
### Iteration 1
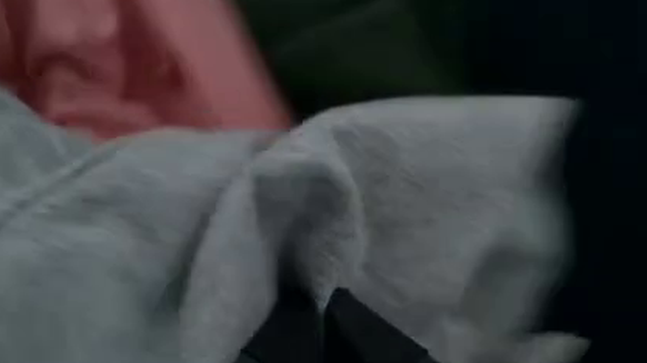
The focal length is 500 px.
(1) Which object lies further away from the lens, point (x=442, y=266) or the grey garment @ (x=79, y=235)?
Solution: point (x=442, y=266)
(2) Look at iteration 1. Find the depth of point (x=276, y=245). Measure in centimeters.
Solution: 10.3
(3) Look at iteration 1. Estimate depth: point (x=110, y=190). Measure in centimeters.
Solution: 10.1

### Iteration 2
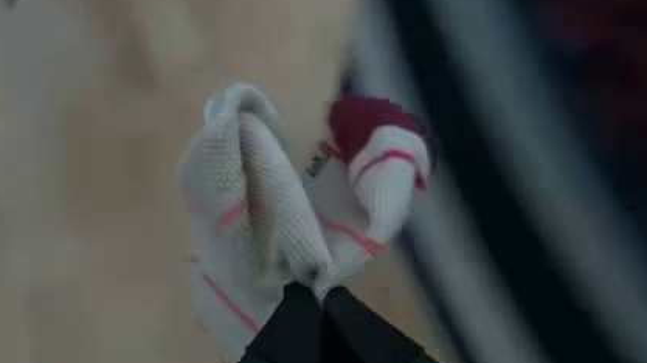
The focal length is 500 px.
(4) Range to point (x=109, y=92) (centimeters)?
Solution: 38.2
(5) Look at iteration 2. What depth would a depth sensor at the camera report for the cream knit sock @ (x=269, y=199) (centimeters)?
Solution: 11.2
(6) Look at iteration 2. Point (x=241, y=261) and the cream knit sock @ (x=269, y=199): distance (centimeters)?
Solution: 1.8
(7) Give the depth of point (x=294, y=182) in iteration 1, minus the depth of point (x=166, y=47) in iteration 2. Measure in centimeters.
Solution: -31.2
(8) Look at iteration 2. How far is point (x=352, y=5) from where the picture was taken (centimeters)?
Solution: 47.8
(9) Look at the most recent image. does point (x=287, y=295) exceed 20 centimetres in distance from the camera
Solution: Nope
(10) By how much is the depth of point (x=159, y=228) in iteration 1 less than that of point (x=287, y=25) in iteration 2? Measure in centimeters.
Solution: 34.9
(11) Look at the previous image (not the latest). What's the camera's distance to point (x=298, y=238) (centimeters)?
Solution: 10.4
